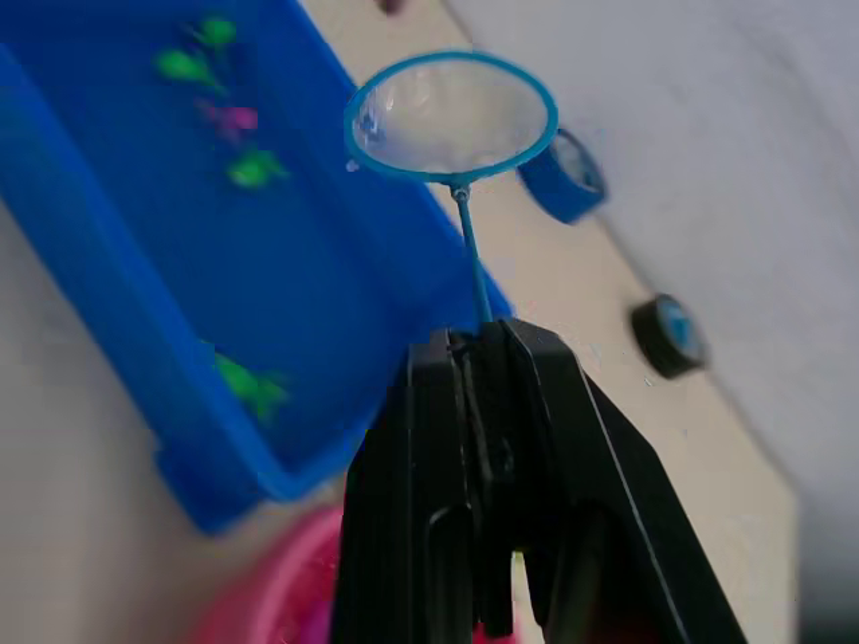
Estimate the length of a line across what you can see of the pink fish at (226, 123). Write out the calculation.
True span ≈ 3.0 cm
Edges: (207, 120), (257, 128)
Apparent span = sqrt((257 - 207)^2 + (128 - 120)^2) = 51 px
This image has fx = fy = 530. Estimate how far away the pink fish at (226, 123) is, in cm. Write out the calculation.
Distance = focal length * true span / apparent span = 530 * 3.0 / 51 = 31.2 cm
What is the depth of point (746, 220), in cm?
61.4
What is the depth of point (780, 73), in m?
0.547
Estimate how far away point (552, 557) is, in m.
0.063
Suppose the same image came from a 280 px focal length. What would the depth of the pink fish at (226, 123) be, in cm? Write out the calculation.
Distance = focal length * true span / apparent span = 280 * 3.0 / 51 = 16.5 cm
